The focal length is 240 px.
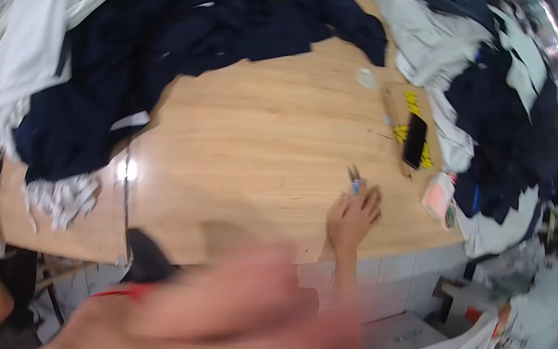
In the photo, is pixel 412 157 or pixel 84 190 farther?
pixel 412 157

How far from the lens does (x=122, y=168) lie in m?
0.447

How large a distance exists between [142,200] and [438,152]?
2.785ft

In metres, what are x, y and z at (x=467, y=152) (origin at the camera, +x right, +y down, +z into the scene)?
(0.622, -0.086, 0.600)

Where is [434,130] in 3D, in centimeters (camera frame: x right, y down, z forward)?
(50.6, -15.0, 64.2)

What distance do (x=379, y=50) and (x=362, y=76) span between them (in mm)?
114

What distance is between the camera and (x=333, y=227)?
0.558 meters

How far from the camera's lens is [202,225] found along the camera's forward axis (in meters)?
0.482

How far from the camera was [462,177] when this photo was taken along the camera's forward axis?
2.132ft

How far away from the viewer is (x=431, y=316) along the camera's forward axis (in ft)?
5.293

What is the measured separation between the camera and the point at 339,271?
0.518m

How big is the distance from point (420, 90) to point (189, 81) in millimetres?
683

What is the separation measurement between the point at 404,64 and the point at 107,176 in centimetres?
90.3

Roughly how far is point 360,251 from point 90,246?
27.57 inches

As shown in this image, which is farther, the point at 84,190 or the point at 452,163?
the point at 452,163

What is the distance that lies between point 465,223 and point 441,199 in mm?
250

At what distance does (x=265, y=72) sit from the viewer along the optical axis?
0.541 metres

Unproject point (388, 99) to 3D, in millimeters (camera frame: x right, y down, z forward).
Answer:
(312, -216, 602)

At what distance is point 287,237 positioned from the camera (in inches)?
20.66

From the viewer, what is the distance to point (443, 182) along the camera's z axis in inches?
23.90
